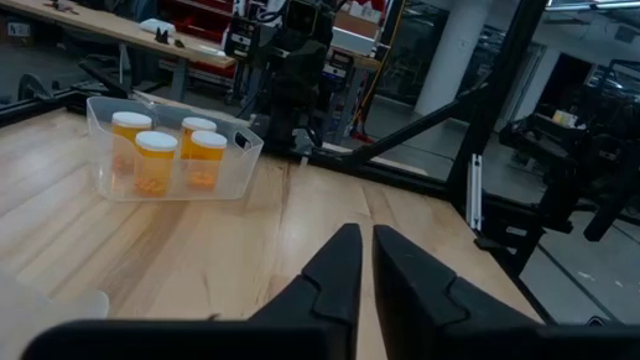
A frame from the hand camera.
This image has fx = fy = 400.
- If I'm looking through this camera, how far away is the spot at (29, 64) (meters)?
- 3.397 m.
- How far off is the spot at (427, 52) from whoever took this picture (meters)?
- 4.720 m.
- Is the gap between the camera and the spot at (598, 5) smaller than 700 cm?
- Yes.
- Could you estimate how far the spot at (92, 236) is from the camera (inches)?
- 15.0 in.
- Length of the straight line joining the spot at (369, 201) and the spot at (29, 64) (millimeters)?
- 3839 mm.
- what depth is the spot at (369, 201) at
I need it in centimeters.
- 67.6 cm.
